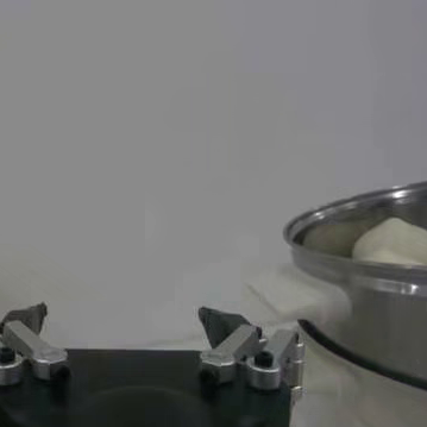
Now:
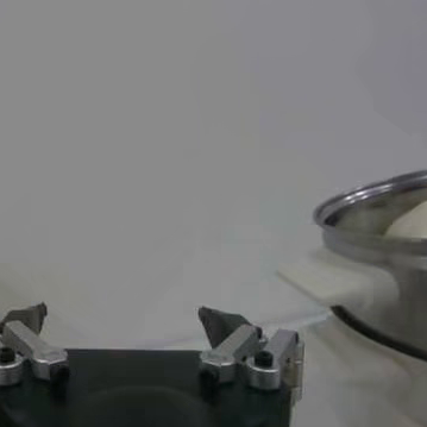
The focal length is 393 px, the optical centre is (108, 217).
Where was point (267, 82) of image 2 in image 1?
[251, 96]
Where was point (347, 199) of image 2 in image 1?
[317, 215]
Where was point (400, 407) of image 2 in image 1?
[353, 413]
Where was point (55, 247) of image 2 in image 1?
[43, 251]
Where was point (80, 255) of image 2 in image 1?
[67, 258]
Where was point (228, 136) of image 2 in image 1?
[213, 146]
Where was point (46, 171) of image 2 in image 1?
[36, 176]
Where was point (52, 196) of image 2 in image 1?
[41, 201]
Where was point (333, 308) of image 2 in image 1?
[299, 320]
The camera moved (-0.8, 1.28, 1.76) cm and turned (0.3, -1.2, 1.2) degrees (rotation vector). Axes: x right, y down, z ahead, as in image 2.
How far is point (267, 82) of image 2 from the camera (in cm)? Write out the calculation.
In image 1: (251, 96)
Lens distortion: small
With the camera's turn undone = (251, 96) rotated by (-0.3, 1.2, -1.2) degrees = (258, 94)
Parallax in y = 94 - 82 = 12 px
Pixels from centre = 94 - 217 = -123 px
Depth = (focal length * move down - pixels from centre * move ahead) / parallax = (393 * 1.28 - (-123) * 1.76) / 12 = (503.04 - (-216.48)) / 12 = 719.52 / 12 = 60.0 cm
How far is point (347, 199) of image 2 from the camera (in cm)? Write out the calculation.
In image 1: (317, 215)
Lens distortion: small
With the camera's turn undone = (317, 215) rotated by (-0.3, 1.2, -1.2) degrees = (328, 213)
Parallax in x = 328 - 347 = -19 px
Pixels from centre = 328 - 108 = 220 px
Depth = (focal length * move right - pixels from centre * move ahead) / parallax = (393 * (-0.8) - 220 * 1.76) / (-19) = (-314.4 - 387.2) / (-19) = -701.6 / (-19) = 36.9 cm
